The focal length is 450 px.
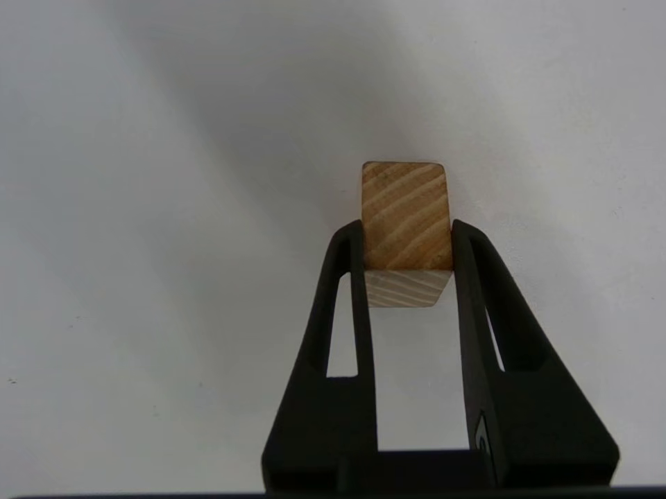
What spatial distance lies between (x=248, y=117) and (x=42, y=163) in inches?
2.37

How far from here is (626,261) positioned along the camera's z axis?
0.148m

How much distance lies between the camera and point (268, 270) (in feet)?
0.487

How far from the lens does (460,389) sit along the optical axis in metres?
0.165

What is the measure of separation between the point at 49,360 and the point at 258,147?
0.335 feet

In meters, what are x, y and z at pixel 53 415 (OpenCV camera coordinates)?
(-0.098, 0.059, 0.167)

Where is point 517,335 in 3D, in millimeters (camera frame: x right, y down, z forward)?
(39, 18, 90)

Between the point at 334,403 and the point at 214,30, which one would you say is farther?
the point at 214,30

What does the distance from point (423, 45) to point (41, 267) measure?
0.134 metres

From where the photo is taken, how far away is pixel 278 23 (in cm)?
12.3

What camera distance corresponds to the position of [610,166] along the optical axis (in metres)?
0.137

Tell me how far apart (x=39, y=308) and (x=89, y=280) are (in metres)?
0.020

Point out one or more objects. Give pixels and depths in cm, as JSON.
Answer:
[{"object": "triangular block", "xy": [406, 215], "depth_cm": 11.9}]

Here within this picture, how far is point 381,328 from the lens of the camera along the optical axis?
6.16 inches

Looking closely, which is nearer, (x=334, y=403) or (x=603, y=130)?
(x=334, y=403)

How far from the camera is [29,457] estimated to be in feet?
0.568

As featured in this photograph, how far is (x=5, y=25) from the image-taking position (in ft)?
0.407
